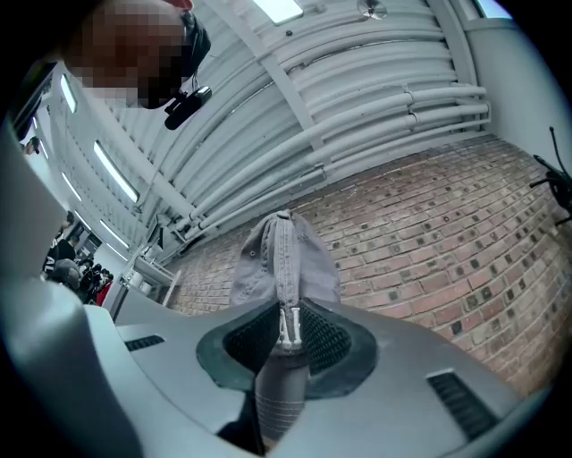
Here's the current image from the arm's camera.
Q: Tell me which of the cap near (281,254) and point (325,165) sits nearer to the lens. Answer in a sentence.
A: The cap near (281,254) is nearer the lens.
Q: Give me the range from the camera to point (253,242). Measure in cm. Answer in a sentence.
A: That's 15.9 centimetres.
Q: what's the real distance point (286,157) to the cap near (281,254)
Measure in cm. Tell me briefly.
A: About 132.8 centimetres, straight-line.
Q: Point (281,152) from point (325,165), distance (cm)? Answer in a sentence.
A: It's about 35.2 centimetres.
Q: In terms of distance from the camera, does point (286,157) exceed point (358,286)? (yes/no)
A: Yes.
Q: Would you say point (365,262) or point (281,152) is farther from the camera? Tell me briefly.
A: Farther: point (281,152)
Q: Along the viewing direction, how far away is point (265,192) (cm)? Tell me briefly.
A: Maybe 121.2 centimetres.
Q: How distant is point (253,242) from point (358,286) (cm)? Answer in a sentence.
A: My estimate is 50.4 centimetres.
